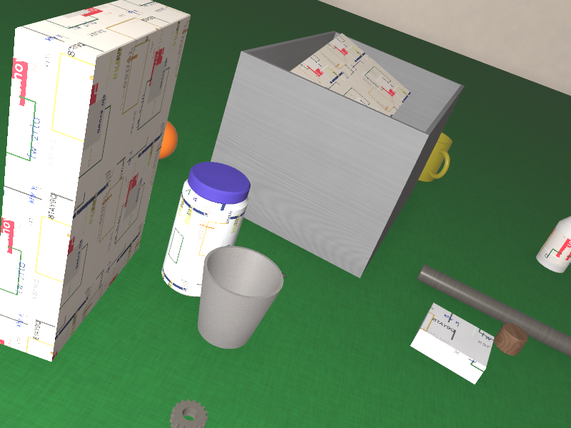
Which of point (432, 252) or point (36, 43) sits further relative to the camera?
point (432, 252)

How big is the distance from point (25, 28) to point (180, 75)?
0.887 metres

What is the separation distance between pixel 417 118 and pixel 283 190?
391 millimetres

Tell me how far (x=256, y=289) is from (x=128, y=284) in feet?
0.461

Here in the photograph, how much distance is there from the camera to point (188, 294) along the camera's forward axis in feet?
1.991

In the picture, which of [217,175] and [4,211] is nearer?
[4,211]

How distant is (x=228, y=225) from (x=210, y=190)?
0.045 metres

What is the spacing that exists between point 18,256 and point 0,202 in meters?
0.252

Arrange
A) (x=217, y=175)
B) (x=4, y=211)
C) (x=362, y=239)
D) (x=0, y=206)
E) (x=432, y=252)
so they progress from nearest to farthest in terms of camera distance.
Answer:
(x=4, y=211)
(x=217, y=175)
(x=0, y=206)
(x=362, y=239)
(x=432, y=252)

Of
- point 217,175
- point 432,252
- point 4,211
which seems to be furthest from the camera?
point 432,252

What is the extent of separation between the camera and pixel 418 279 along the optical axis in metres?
0.790

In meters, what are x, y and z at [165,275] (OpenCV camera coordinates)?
(-0.134, 0.069, 0.613)

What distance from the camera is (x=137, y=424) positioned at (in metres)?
0.461

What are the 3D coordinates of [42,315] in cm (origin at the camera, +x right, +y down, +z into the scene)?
(-20.4, 8.5, 46.1)

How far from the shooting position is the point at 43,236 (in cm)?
42.3

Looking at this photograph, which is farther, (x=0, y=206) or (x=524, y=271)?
(x=524, y=271)

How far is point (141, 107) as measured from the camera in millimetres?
478

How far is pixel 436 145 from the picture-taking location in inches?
43.25

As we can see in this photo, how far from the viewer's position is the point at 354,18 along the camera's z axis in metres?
2.727

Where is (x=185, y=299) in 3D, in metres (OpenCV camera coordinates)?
(-0.110, 0.094, 0.610)

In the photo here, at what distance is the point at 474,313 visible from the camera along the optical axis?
77.1cm

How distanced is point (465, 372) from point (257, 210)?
34.4 cm

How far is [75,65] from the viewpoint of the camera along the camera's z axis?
1.168ft
